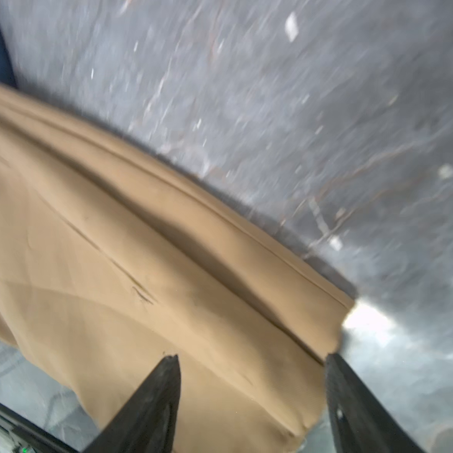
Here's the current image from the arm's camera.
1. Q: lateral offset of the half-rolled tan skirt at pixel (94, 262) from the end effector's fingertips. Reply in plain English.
The side-to-side move that centers the gripper on the half-rolled tan skirt at pixel (94, 262) is 11.9 centimeters to the left.
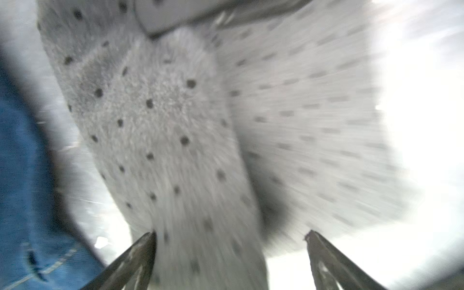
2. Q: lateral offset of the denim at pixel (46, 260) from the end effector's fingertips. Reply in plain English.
The side-to-side move that centers the gripper on the denim at pixel (46, 260) is 14.6 centimeters to the left.
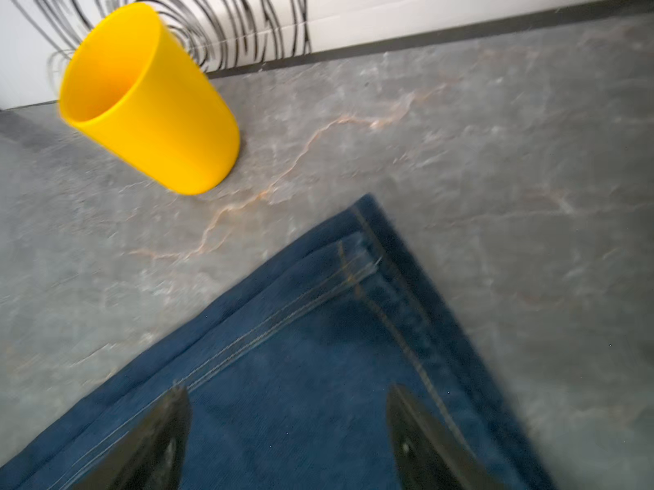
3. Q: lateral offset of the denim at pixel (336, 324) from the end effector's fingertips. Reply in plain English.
The side-to-side move that centers the gripper on the denim at pixel (336, 324) is 2.9 centimeters to the right.
